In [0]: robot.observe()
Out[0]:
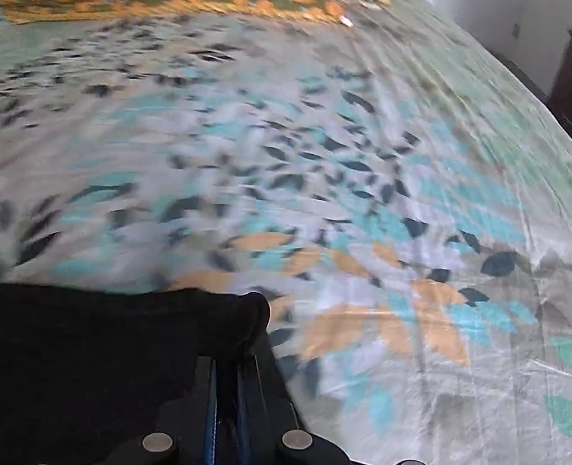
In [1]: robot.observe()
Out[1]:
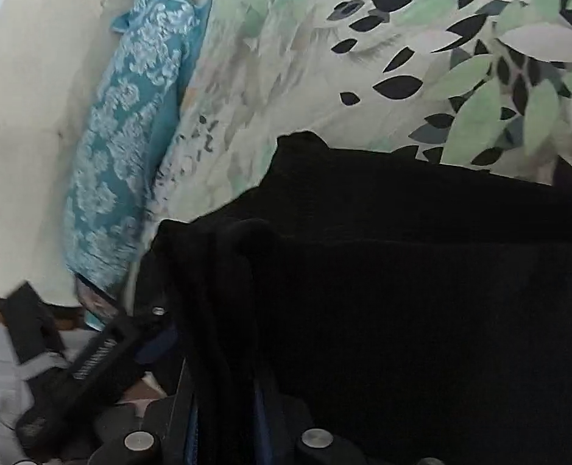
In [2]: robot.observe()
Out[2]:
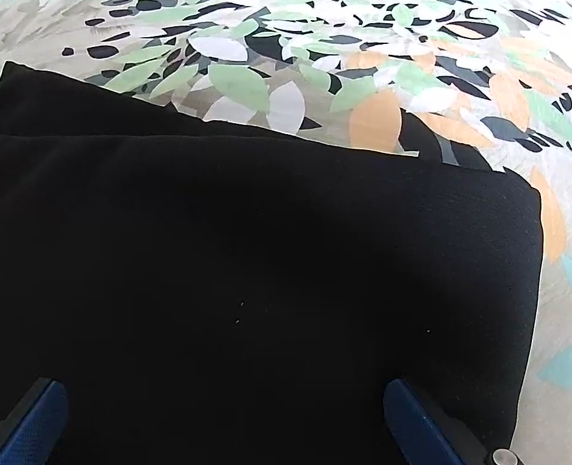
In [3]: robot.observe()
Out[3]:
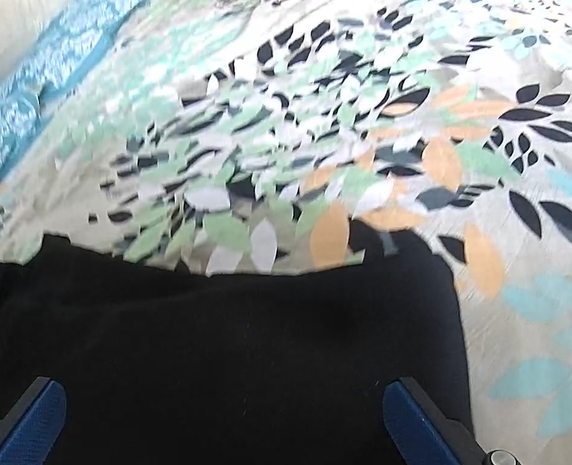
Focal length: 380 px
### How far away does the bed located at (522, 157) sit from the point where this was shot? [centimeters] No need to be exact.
22 cm.

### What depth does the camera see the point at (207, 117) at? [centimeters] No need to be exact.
42 cm.

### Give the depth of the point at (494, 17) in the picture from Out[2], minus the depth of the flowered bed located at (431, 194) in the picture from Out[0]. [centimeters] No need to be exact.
-10 cm.

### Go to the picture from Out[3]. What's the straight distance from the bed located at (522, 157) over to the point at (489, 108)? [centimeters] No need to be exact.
6 cm.

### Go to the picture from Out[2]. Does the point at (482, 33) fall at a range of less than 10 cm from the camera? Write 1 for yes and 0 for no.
0

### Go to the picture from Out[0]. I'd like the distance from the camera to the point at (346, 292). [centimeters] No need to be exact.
27 cm.

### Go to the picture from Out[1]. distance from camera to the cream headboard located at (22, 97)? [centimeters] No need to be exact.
75 cm.

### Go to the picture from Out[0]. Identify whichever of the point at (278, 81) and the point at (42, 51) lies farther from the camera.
The point at (42, 51).

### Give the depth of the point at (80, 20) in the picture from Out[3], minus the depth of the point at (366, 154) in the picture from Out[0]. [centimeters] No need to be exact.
58 cm.

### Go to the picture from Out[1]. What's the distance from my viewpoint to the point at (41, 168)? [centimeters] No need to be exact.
78 cm.

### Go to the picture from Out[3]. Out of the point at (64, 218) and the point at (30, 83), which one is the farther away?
The point at (30, 83).

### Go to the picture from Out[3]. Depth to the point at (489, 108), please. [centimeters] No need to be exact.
26 cm.

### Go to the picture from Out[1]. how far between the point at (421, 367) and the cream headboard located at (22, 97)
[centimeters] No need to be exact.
103 cm.

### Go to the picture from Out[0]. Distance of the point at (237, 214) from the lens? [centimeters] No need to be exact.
31 cm.

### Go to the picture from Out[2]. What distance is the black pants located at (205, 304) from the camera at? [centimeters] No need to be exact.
11 cm.

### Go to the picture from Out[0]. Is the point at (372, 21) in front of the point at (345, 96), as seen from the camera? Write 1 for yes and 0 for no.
0

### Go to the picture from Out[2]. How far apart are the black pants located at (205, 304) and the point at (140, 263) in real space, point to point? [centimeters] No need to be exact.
3 cm.

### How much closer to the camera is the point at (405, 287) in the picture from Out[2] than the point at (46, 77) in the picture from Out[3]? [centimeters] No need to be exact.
70 cm.

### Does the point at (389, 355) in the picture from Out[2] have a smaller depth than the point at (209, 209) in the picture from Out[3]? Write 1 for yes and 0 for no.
1

